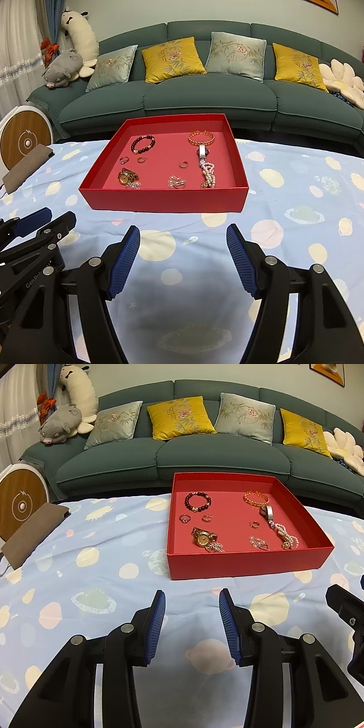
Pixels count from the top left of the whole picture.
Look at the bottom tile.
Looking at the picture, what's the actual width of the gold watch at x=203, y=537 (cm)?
It measures about 3.4 centimeters.
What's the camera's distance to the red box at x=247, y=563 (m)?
Roughly 0.203 meters.
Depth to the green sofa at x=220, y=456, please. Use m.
That's 0.742 meters.
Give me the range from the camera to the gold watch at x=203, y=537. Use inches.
Looks like 10.1 inches.
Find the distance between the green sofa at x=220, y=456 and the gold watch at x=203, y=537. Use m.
0.665 meters or so.
